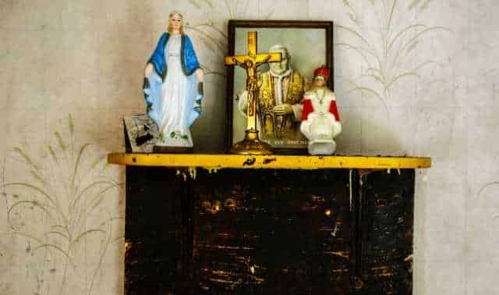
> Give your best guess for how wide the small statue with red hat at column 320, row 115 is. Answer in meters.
0.1 m
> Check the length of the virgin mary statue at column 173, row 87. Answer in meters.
0.4 m
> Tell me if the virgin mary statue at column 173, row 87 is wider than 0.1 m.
yes
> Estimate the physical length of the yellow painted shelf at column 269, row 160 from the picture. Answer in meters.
0.9 m
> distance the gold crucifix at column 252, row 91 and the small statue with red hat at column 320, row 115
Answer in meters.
0.2 m
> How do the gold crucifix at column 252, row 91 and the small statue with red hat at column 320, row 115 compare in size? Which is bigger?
the gold crucifix
